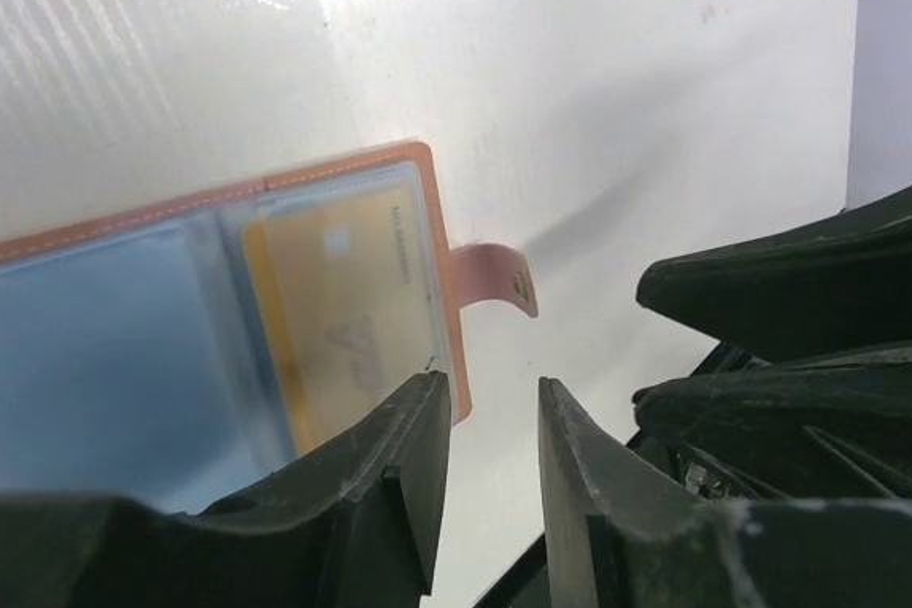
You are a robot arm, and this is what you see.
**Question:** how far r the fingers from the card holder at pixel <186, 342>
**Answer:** 7.6 cm

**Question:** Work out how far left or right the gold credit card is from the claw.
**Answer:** left 4.5 cm

